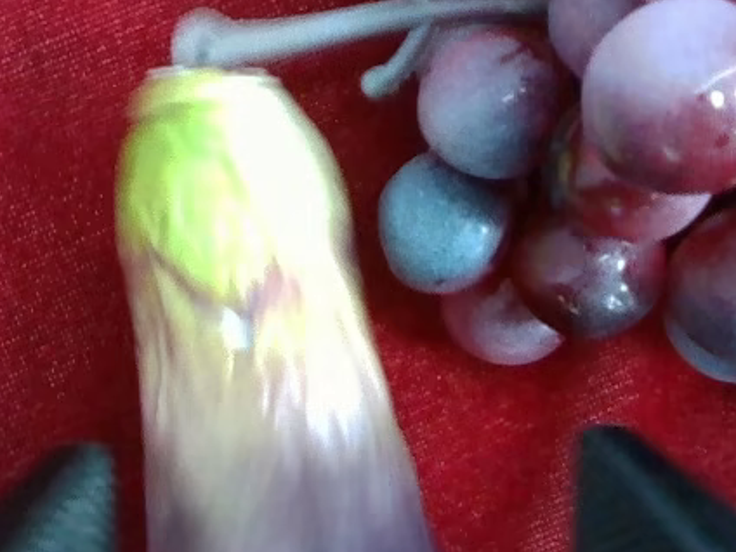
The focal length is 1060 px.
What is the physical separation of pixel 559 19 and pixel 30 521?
0.246 feet

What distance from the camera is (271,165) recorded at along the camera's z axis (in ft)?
0.409

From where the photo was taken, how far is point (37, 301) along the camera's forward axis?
0.148 meters

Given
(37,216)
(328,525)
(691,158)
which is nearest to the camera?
(691,158)

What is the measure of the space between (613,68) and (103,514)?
0.070 metres

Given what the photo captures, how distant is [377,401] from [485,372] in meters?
0.039

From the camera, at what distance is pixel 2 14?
0.478ft

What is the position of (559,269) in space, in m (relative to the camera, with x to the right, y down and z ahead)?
(0.023, -0.001, 0.129)

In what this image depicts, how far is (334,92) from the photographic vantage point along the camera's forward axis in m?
0.156

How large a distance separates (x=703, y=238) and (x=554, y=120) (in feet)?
0.070

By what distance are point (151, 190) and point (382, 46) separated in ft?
0.163

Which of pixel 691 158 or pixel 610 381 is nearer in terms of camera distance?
pixel 691 158

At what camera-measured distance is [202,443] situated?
0.118 m

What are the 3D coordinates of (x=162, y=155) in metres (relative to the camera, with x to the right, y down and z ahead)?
(-0.024, -0.014, 0.123)

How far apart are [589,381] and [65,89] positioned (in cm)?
9.0

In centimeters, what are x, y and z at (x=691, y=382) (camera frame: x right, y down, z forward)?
(5.1, 1.7, 17.0)

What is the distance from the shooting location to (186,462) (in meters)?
0.118

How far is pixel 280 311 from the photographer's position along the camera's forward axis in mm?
121

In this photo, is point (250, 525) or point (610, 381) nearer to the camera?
point (250, 525)

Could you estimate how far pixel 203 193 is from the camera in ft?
0.396

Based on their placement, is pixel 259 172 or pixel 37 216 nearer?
pixel 259 172

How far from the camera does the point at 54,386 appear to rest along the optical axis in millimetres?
149

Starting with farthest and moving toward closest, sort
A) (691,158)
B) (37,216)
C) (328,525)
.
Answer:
(37,216) > (328,525) > (691,158)
